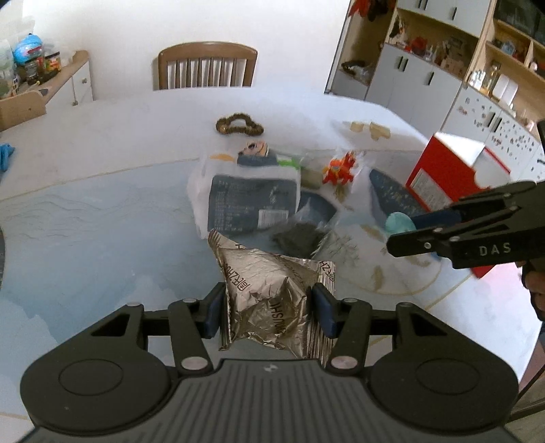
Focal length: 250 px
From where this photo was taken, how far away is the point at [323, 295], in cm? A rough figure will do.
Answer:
about 12 cm
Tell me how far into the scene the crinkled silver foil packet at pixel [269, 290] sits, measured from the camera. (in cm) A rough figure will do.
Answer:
about 13 cm
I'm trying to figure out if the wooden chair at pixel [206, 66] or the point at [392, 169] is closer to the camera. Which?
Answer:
the point at [392, 169]
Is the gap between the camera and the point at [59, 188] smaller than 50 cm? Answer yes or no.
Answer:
yes
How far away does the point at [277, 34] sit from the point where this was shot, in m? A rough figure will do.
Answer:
about 1.02 m
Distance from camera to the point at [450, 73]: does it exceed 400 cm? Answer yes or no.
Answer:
no
